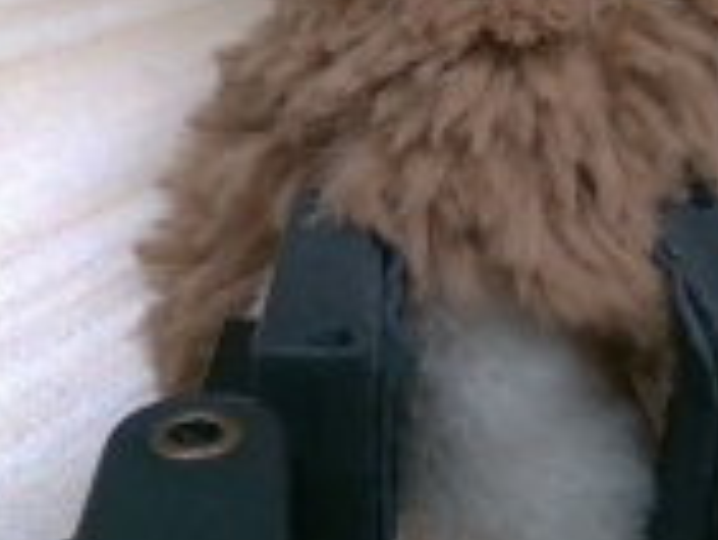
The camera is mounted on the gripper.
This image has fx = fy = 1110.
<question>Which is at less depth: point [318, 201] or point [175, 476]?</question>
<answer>point [175, 476]</answer>
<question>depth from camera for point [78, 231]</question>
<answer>0.130 meters</answer>
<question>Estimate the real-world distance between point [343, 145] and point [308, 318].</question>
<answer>0.019 meters</answer>
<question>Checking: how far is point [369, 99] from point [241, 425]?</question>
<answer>0.029 meters</answer>
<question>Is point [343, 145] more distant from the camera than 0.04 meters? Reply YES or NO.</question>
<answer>YES</answer>
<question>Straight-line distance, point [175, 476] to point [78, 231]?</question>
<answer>0.072 meters</answer>
